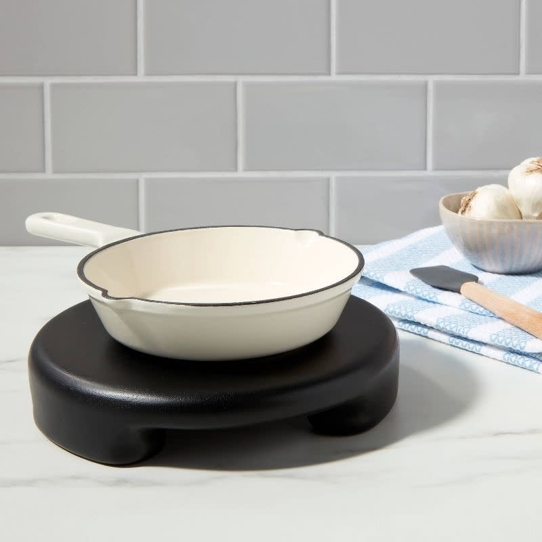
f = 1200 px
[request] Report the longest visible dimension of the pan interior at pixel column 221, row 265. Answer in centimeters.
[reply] 16.7 cm
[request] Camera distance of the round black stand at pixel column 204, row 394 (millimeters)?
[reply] 585 mm
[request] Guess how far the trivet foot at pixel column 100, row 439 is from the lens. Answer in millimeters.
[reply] 595 mm
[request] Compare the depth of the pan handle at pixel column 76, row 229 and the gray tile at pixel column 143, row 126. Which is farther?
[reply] the gray tile
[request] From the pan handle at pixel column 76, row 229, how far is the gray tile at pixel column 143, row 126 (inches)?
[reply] 10.3 in
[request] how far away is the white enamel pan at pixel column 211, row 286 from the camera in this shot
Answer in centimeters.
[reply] 73.5 cm
